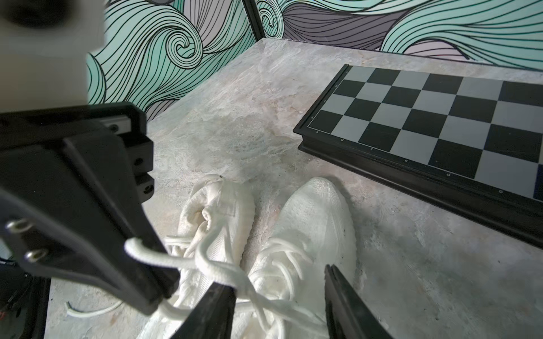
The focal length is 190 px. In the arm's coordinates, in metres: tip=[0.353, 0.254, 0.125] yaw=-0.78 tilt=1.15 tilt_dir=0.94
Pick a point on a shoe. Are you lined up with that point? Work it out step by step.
Shoe: pixel (310, 241)
Where the gripper would land if lowered vertically: (307, 295)
Offset right in the picture ~ 0.004 m
Offset up in the picture ~ 0.042 m
Picture right, in the arm's axes = (cos(yaw), sin(yaw)) = (cos(-0.78), sin(-0.78)) = (0.711, -0.703)
Picture up, in the arm's axes = (-sin(yaw), cos(yaw)) = (0.703, 0.711)
Move = offset right * picture right + offset up * picture up = 0.004 * (0.711, -0.703) + 0.042 * (0.703, 0.711) = (0.032, 0.027) m
Target = tip + move = (0.353, 0.254) + (0.032, 0.027) = (0.385, 0.281) m
Distance to move = sqrt(0.032**2 + 0.027**2) = 0.042 m
Lined up (within 0.02 m)? 0.042 >= 0.02, so no
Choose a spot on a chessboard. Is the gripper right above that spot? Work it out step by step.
Chessboard: pixel (455, 131)
Where the gripper would land if lowered vertically: (307, 295)
Offset right in the picture ~ 0.167 m
Offset up in the picture ~ 0.136 m
Picture right, in the arm's axes = (cos(yaw), sin(yaw)) = (cos(-0.78), sin(-0.78)) = (0.711, -0.703)
Picture up, in the arm's axes = (-sin(yaw), cos(yaw)) = (0.703, 0.711)
Move = offset right * picture right + offset up * picture up = 0.167 * (0.711, -0.703) + 0.136 * (0.703, 0.711) = (0.214, -0.021) m
Target = tip + move = (0.353, 0.254) + (0.214, -0.021) = (0.567, 0.233) m
Distance to move = sqrt(0.214**2 + (-0.021)**2) = 0.215 m
Lined up (within 0.02 m)? 0.215 >= 0.02, so no
